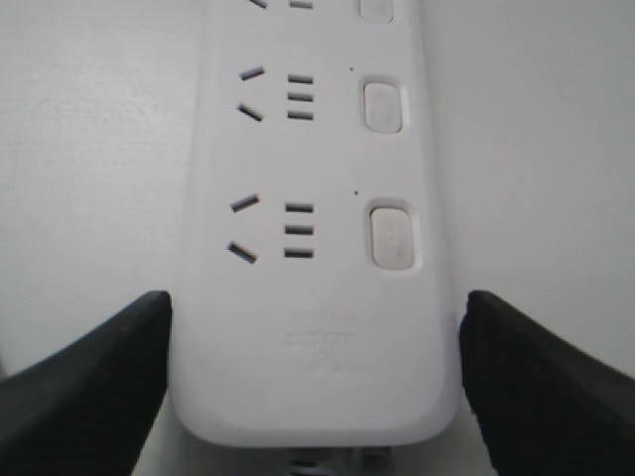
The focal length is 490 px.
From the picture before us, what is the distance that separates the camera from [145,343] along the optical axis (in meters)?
0.096

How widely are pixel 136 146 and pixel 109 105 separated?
0.75 inches

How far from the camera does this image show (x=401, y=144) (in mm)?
132

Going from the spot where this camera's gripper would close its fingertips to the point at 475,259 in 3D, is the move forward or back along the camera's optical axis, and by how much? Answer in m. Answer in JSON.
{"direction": "forward", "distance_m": 0.045}

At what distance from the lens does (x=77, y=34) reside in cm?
17.7

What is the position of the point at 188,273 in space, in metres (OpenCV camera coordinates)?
(-0.029, 0.013, 0.111)

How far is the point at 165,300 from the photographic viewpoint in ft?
0.356

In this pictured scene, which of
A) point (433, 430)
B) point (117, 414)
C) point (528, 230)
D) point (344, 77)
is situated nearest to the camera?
point (117, 414)

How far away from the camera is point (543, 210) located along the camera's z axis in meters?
0.175

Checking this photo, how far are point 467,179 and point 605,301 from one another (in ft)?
0.198

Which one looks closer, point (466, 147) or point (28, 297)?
point (28, 297)

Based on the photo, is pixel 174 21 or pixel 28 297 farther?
pixel 174 21

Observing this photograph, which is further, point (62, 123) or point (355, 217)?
point (62, 123)

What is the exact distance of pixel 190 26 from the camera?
181 mm

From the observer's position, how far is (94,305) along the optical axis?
141 millimetres

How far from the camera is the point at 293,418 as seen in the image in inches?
4.04

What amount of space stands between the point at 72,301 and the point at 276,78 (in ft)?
0.281

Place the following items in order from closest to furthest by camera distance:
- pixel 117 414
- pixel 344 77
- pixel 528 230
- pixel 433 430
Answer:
pixel 117 414 < pixel 433 430 < pixel 344 77 < pixel 528 230

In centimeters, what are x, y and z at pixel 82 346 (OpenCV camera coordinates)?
(-4.1, 2.3, 8.7)

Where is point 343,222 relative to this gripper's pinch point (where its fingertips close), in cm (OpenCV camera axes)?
(0.5, -3.0, 0.0)

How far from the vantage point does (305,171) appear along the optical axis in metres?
0.124

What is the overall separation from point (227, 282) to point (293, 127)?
0.044 m

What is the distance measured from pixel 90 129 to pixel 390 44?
0.329 feet

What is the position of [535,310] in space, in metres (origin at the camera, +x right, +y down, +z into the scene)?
(0.071, 0.031, 0.160)

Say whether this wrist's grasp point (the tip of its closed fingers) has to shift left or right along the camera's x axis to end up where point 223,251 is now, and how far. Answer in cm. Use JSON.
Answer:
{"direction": "left", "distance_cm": 2.3}

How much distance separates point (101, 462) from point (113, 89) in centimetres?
12.7

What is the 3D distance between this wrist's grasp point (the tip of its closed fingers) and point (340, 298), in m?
0.015
